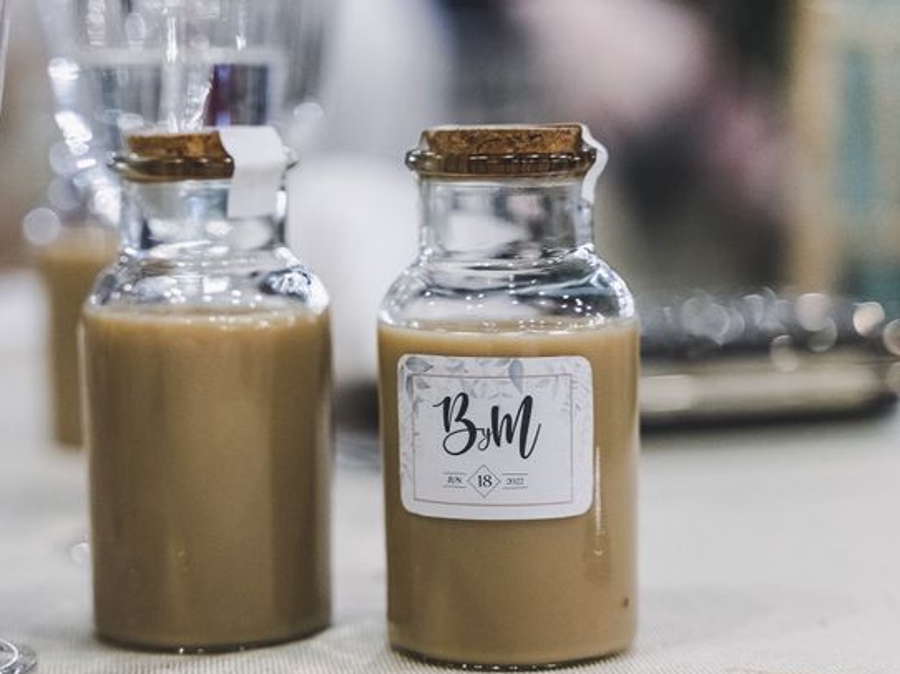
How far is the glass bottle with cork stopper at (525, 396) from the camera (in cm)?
54.9
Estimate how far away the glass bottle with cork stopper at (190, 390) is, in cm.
57.3
